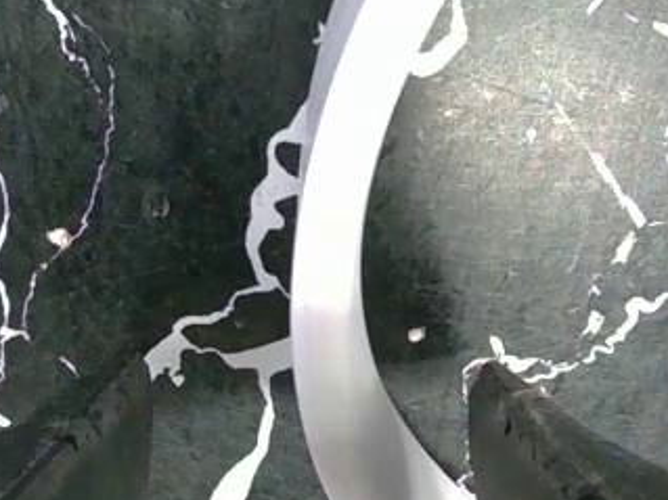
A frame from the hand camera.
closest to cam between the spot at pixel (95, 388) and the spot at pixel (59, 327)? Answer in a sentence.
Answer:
When the spot at pixel (95, 388) and the spot at pixel (59, 327) are compared by distance to the camera, the closer is the spot at pixel (95, 388).
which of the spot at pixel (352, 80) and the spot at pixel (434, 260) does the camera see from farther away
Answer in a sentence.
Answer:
Of the spot at pixel (352, 80) and the spot at pixel (434, 260), the more distant from the viewpoint is the spot at pixel (434, 260).
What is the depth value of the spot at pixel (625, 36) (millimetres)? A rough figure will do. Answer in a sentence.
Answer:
Relative to the camera, the spot at pixel (625, 36) sits at a depth of 136 mm.
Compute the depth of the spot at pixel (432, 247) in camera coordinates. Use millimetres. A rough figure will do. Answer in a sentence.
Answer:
The z-distance from the camera to the spot at pixel (432, 247) is 149 mm.
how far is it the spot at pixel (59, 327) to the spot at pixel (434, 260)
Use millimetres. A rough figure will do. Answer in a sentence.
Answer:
The spot at pixel (59, 327) and the spot at pixel (434, 260) sit about 63 mm from each other.
